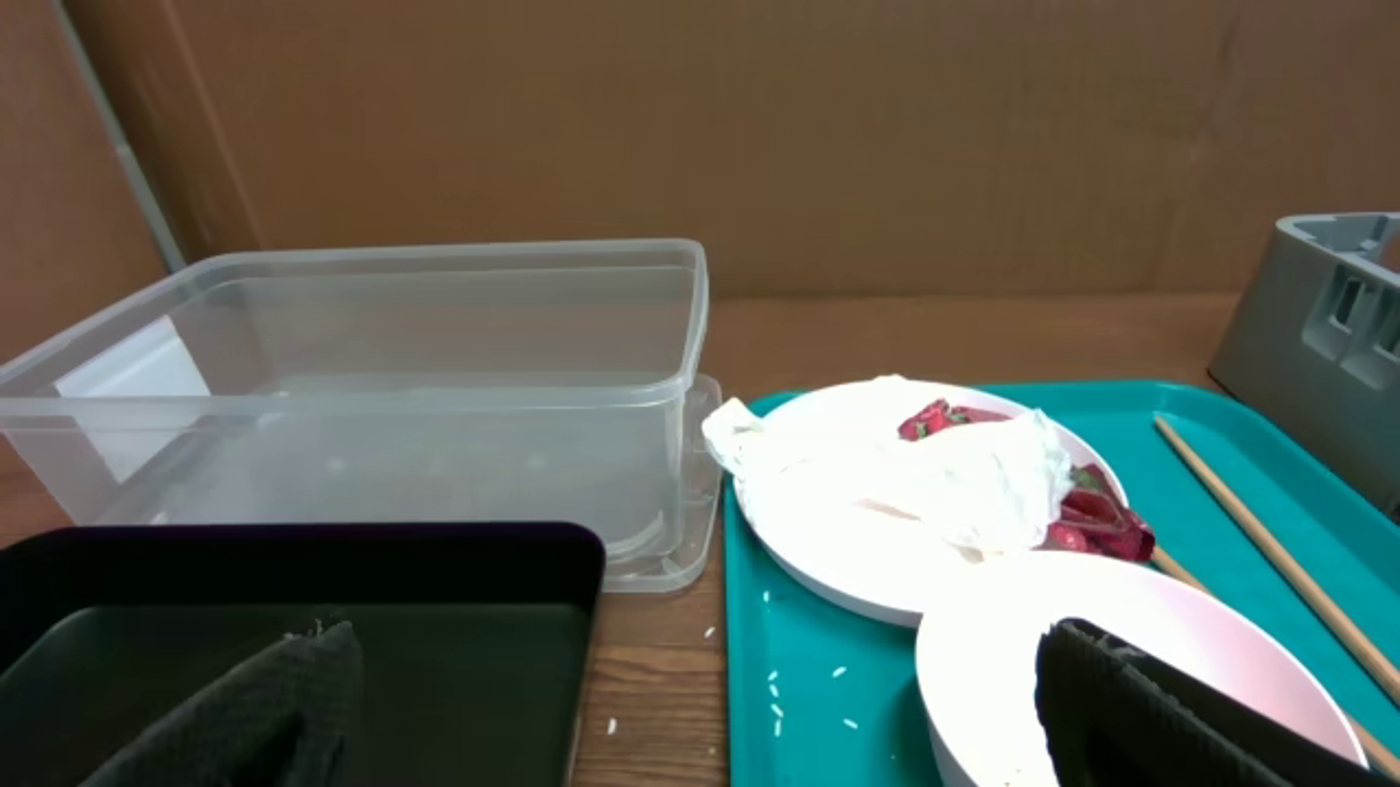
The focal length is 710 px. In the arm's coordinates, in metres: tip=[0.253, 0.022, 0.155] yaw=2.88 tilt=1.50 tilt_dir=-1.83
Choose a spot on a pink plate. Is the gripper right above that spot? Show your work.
Pink plate: at (827, 554)
Going straight down, the gripper lands: below the picture
Error right in the picture: about 0.054 m
Error up in the picture: about 0.185 m
Picture right, in the arm's axes = (cos(yaw), sin(yaw)) = (cos(2.88), sin(2.88)) = (-0.966, 0.259)
Picture up, in the arm's axes = (-sin(yaw), cos(yaw)) = (-0.259, -0.966)
Move = error right * picture right + error up * picture up = 0.054 * (-0.966, 0.259) + 0.185 * (-0.259, -0.966) = (-0.100, -0.165) m
Target = tip + move = (0.253, 0.022) + (-0.100, -0.165) = (0.153, -0.143) m
Distance to move = sqrt((-0.100)^2 + (-0.165)^2) = 0.193 m
Lined up (within 0.02 m)? 0.193 >= 0.02, so no
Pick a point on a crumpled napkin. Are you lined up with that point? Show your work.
Crumpled napkin: at (930, 482)
Going straight down, the gripper lands: below the picture
Error right in the picture: about 0.105 m
Error up in the picture: about 0.208 m
Picture right, in the arm's axes = (cos(yaw), sin(yaw)) = (cos(2.88), sin(2.88)) = (-0.966, 0.259)
Picture up, in the arm's axes = (-sin(yaw), cos(yaw)) = (-0.259, -0.966)
Move = error right * picture right + error up * picture up = 0.105 * (-0.966, 0.259) + 0.208 * (-0.259, -0.966) = (-0.155, -0.174) m
Target = tip + move = (0.253, 0.022) + (-0.155, -0.174) = (0.098, -0.152) m
Distance to move = sqrt((-0.155)^2 + (-0.174)^2) = 0.233 m
Lined up (within 0.02 m)? 0.233 >= 0.02, so no
